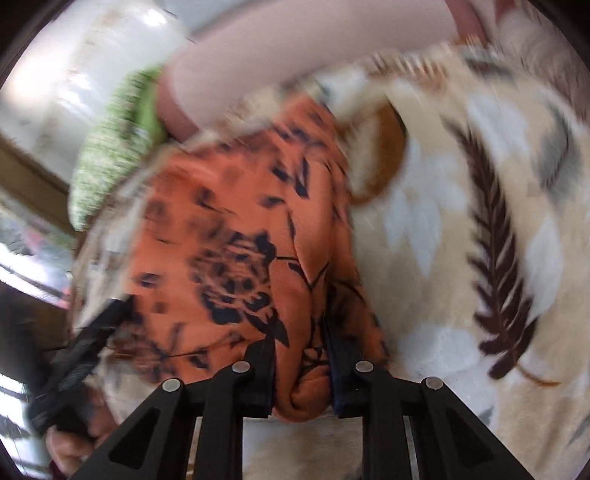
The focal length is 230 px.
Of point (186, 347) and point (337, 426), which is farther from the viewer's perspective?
point (186, 347)

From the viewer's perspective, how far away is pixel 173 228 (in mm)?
185

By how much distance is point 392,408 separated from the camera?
5.1cm

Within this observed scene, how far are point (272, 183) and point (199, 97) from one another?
41.5cm

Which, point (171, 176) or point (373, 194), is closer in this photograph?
point (373, 194)

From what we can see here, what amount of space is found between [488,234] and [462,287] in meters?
0.048

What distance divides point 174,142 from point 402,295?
0.596 metres

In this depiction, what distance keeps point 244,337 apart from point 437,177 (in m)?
0.188

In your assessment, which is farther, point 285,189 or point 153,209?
point 153,209

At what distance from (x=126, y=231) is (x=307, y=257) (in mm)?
457

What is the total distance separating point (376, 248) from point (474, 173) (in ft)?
0.365

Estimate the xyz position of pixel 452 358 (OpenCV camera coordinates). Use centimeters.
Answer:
(8.5, 6.2, 9.1)

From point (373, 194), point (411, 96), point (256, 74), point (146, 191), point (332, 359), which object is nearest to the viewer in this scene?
point (332, 359)

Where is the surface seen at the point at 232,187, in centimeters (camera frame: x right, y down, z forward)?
(-5.0, -4.2, 17.8)

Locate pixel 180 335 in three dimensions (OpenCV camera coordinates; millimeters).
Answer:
(-84, 68, 144)

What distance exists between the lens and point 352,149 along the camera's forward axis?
21.5 centimetres

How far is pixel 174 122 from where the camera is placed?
0.452 m

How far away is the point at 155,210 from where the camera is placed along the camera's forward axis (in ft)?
0.658

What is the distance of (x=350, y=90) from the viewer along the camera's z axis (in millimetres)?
249

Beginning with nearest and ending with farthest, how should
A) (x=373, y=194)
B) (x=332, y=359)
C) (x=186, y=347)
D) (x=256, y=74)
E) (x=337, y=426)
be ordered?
1. (x=332, y=359)
2. (x=337, y=426)
3. (x=186, y=347)
4. (x=373, y=194)
5. (x=256, y=74)

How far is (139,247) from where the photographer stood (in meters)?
0.190

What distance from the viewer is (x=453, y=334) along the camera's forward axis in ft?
0.325

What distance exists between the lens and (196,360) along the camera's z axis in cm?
13.3
